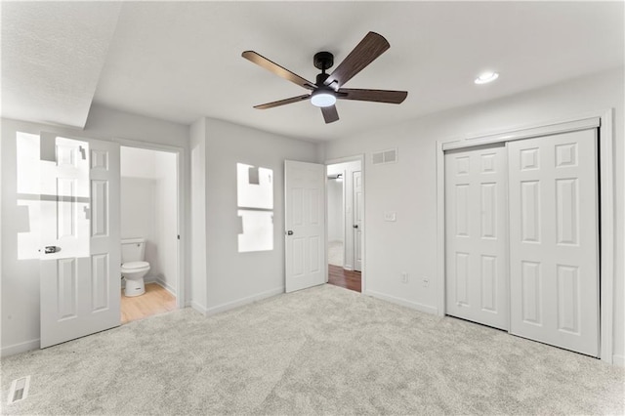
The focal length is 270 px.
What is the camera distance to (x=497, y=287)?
2865 millimetres

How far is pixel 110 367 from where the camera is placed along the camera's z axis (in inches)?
85.2

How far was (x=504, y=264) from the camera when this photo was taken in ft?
9.25

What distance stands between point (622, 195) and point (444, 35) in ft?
6.49

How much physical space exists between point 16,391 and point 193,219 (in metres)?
2.04

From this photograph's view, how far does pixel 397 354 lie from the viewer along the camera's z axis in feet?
7.64

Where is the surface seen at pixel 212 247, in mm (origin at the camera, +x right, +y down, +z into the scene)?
(-1233, 487, 3289)

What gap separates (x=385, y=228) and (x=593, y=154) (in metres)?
2.13

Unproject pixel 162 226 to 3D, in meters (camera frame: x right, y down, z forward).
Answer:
(-2.50, 0.30, 4.45)

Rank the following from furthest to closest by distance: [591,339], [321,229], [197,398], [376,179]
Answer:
1. [321,229]
2. [376,179]
3. [591,339]
4. [197,398]

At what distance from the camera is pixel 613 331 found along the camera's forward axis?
2203 millimetres

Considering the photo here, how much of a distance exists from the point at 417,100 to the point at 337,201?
713 cm

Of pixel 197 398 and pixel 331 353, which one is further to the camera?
pixel 331 353

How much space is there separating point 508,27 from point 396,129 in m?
1.90

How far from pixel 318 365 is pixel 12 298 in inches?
112

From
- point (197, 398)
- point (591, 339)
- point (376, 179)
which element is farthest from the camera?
point (376, 179)

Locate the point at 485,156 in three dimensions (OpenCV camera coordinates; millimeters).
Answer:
(1889, -559, 2910)

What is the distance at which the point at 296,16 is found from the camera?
155 cm

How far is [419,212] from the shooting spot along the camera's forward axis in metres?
3.36

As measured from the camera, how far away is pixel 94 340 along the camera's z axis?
2.62 m

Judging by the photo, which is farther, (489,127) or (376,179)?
(376,179)

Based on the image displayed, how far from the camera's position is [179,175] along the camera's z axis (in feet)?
11.5

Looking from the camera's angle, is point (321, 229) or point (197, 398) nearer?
point (197, 398)
